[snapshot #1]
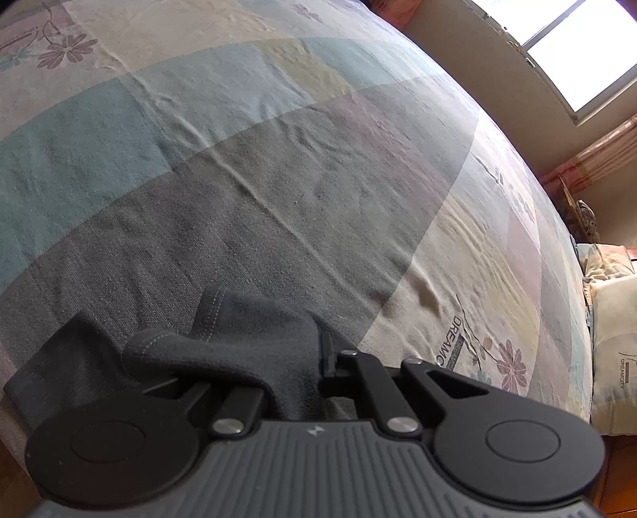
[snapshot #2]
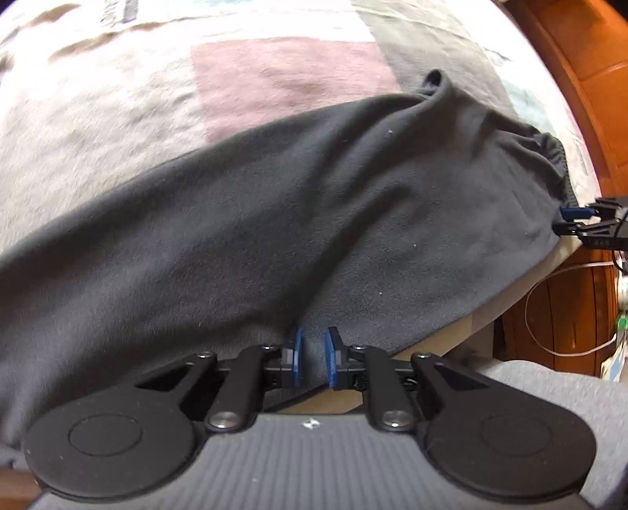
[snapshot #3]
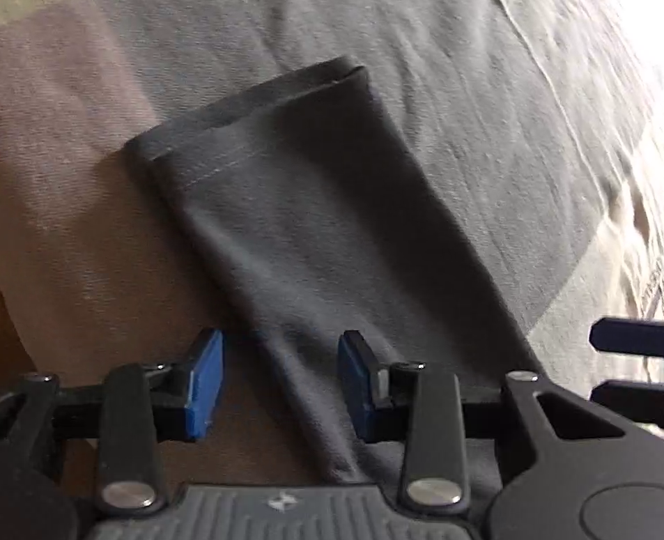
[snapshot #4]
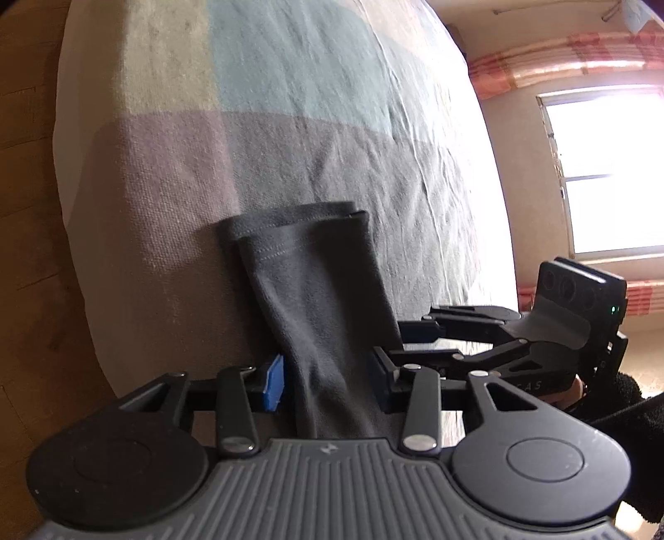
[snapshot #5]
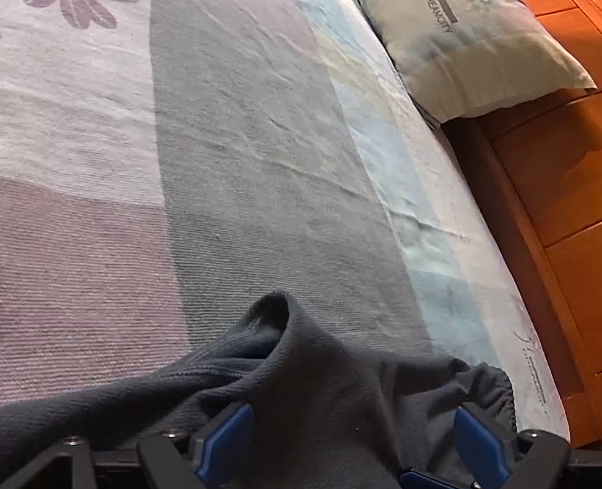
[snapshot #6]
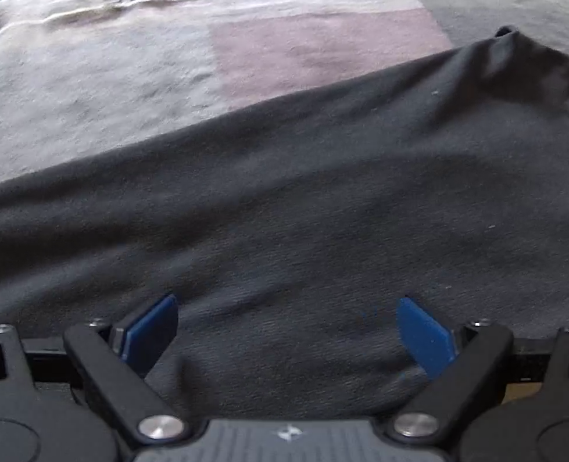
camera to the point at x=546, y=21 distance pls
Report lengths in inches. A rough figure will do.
12
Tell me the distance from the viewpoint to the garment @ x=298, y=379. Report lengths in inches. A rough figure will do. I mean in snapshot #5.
8
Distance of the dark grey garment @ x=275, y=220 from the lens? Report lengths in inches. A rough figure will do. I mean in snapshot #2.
6
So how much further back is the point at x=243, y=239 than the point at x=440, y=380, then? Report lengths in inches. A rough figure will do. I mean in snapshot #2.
3
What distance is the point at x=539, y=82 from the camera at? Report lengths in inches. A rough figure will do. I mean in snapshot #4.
62
